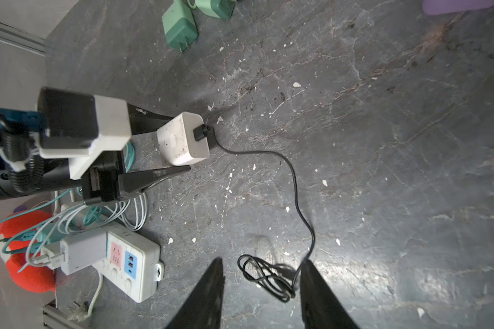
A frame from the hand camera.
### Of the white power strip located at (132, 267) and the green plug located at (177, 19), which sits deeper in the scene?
The white power strip is farther.

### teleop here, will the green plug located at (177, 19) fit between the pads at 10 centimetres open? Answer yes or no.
yes

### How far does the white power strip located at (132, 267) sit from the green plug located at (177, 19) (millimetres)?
I get 353 millimetres.

